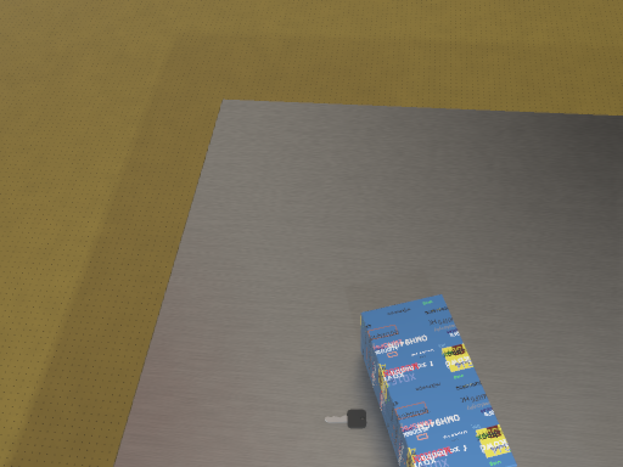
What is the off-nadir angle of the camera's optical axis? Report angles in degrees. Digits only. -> 40
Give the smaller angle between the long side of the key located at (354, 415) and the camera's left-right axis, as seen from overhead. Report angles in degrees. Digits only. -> 1
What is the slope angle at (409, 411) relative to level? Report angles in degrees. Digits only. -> 0
